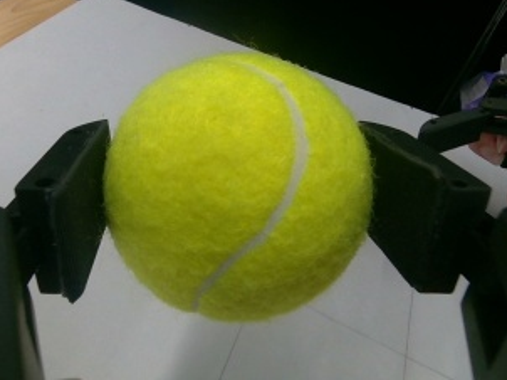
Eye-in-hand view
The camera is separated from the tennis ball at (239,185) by 0.07 meters.
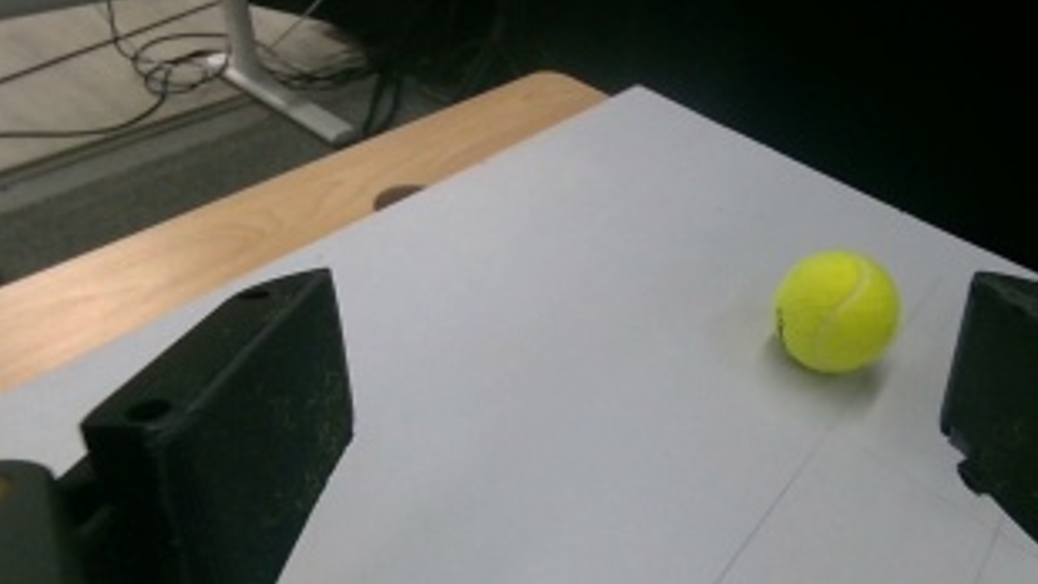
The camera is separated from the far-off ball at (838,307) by 0.37 meters.
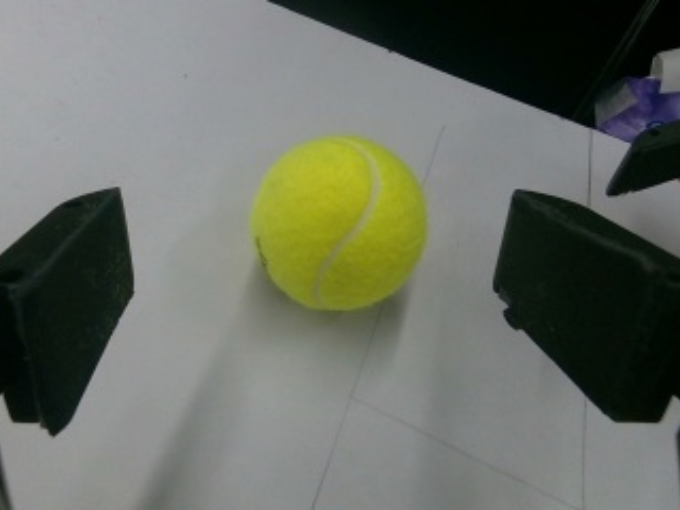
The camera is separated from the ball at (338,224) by 0.15 meters.
